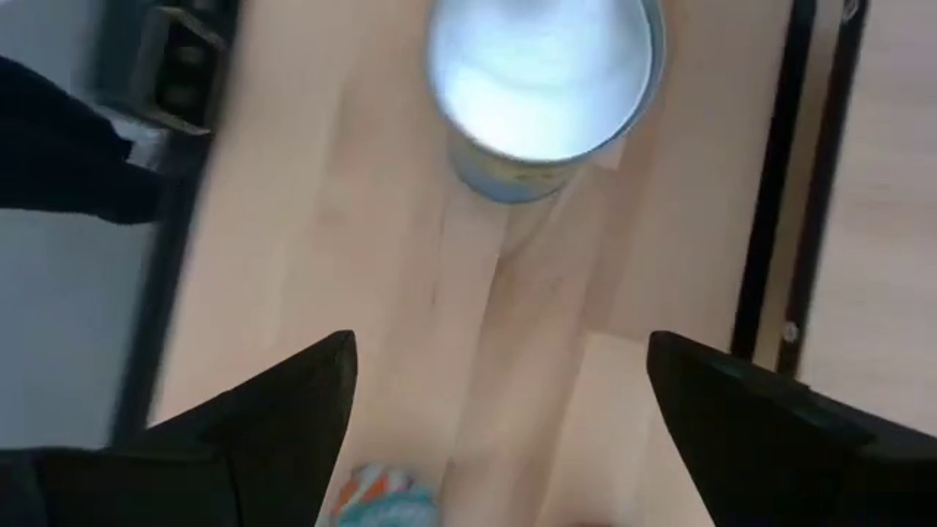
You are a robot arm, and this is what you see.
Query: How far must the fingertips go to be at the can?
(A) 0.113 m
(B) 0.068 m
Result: (B) 0.068 m
